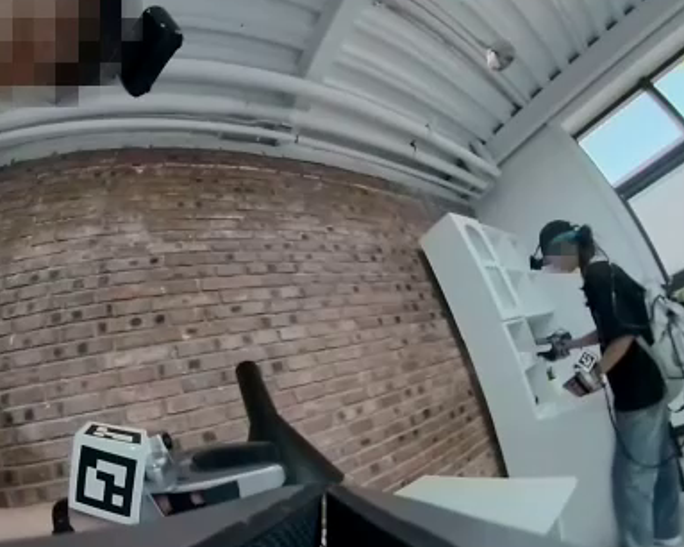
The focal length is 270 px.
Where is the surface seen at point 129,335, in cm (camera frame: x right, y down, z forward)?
(-67.2, 16.0, 69.7)

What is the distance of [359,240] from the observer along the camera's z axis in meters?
1.47

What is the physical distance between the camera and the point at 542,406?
109.9 centimetres

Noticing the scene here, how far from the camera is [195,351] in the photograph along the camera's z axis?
2.545ft

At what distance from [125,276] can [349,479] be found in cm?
107.7

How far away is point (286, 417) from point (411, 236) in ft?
4.43

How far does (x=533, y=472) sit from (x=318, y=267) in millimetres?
1472

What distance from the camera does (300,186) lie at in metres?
1.49

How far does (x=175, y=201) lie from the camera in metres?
1.06

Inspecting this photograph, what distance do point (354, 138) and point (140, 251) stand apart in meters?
1.29

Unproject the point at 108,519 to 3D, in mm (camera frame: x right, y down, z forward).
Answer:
(-182, 174, 106)

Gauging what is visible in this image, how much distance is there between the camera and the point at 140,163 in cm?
109.3

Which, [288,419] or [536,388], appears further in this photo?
[536,388]

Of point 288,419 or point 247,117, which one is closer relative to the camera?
point 288,419

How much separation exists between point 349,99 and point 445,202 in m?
1.32

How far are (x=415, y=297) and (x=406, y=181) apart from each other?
3.632 ft

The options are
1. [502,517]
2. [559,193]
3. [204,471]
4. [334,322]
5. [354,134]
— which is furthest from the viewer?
[559,193]

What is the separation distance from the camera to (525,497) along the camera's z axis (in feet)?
1.48

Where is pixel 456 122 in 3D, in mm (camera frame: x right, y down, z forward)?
(946, -1301, 2178)

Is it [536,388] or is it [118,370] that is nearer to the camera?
[118,370]

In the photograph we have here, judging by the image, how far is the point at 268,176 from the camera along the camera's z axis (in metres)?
1.43

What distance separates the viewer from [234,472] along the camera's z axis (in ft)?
0.59

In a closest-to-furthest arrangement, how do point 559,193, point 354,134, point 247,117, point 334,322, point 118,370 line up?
point 118,370
point 334,322
point 247,117
point 354,134
point 559,193
